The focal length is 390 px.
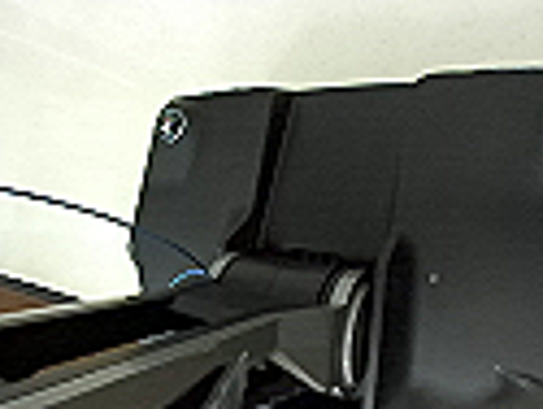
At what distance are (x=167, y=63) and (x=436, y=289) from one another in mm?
898

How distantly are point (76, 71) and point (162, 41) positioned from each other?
1.178 feet

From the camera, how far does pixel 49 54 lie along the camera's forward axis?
4.338ft

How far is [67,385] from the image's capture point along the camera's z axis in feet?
0.558

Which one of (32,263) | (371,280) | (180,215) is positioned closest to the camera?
(371,280)

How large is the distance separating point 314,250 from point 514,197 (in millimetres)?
238

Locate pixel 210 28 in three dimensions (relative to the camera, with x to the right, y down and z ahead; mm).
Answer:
(-145, -428, 969)

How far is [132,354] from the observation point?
0.680ft

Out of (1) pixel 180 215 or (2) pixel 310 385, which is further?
(1) pixel 180 215

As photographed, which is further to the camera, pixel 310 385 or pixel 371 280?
pixel 371 280

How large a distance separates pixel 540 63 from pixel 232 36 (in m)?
0.644

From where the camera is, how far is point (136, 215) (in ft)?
2.146

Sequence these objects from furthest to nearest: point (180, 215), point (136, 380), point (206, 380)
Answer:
1. point (180, 215)
2. point (206, 380)
3. point (136, 380)

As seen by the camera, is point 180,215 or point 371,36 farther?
point 371,36

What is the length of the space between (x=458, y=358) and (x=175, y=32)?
0.983 meters

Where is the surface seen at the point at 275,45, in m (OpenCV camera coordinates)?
(0.011, -0.351, 0.869)

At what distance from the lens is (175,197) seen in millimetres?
615

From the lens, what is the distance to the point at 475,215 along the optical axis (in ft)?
1.275

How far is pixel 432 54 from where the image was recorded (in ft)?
2.272

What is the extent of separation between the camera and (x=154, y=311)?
1.041 ft

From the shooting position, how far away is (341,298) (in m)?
0.358

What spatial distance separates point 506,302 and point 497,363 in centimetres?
5.9

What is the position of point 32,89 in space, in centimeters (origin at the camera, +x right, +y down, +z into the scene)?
(-77.3, -37.6, 135.4)
